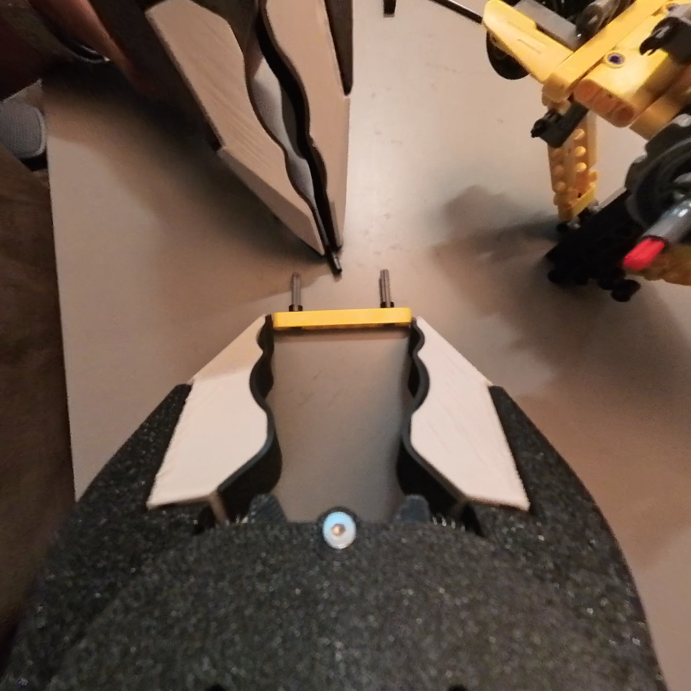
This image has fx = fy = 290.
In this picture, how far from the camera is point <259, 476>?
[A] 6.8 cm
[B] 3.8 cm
A
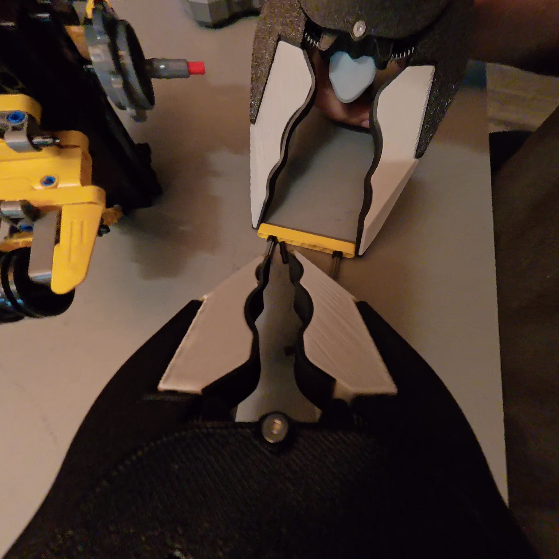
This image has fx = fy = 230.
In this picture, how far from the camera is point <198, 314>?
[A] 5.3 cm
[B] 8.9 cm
B
